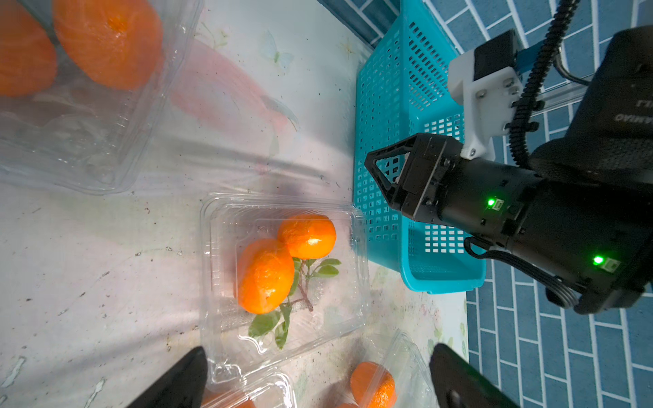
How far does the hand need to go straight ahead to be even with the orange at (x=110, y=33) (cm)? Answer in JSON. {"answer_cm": 11.3}
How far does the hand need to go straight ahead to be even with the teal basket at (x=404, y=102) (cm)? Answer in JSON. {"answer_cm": 23.8}
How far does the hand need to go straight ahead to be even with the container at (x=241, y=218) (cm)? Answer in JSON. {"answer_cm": 15.0}
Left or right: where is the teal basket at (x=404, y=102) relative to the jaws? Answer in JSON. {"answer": "right"}
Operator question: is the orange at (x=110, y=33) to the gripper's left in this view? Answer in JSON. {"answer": true}
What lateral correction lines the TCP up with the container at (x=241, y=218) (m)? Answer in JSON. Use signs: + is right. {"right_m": -0.081}
